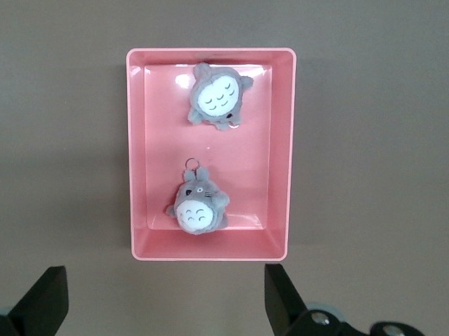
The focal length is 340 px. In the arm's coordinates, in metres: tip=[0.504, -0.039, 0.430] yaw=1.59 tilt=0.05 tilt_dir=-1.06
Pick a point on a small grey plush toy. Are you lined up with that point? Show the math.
Small grey plush toy: at (217, 91)
Spot straight below the gripper: (189, 148)
Gap right in the picture ~ 0.045 m
Gap up in the picture ~ 0.099 m
Picture right, in the arm's axes = (cos(yaw), sin(yaw)) = (cos(1.59), sin(1.59)) = (-0.019, 1.000)
Picture up, in the arm's axes = (-sin(yaw), cos(yaw)) = (-1.000, -0.019)
Move = gap right * picture right + gap up * picture up = 0.045 * (-0.019, 1.000) + 0.099 * (-1.000, -0.019) = (-0.100, 0.043) m
Target = tip + move = (0.504, -0.039) + (-0.100, 0.043) = (0.404, 0.004) m
Distance to move = sqrt((-0.100)**2 + 0.043**2) = 0.109 m
Lined up (within 0.02 m)? 0.109 >= 0.02, so no
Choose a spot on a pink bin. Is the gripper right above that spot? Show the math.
Pink bin: at (246, 158)
Spot straight below the gripper: (189, 148)
Gap right in the picture ~ 0.102 m
Gap up in the picture ~ -0.018 m
Picture right, in the arm's axes = (cos(yaw), sin(yaw)) = (cos(1.59), sin(1.59)) = (-0.019, 1.000)
Picture up, in the arm's axes = (-sin(yaw), cos(yaw)) = (-1.000, -0.019)
Move = gap right * picture right + gap up * picture up = 0.102 * (-0.019, 1.000) + (-0.018) * (-1.000, -0.019) = (0.016, 0.102) m
Target = tip + move = (0.504, -0.039) + (0.016, 0.102) = (0.520, 0.063) m
Distance to move = sqrt(0.016**2 + 0.102**2) = 0.103 m
Lined up (within 0.02 m)? 0.103 >= 0.02, so no
